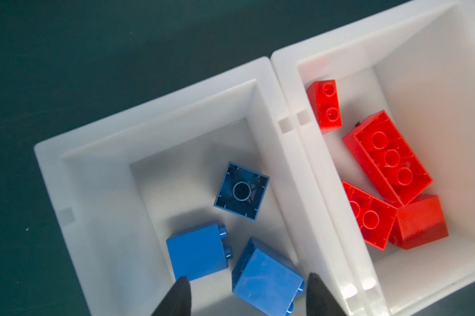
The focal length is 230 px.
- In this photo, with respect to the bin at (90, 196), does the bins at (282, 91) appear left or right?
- right
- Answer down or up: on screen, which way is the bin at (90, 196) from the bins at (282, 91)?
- down
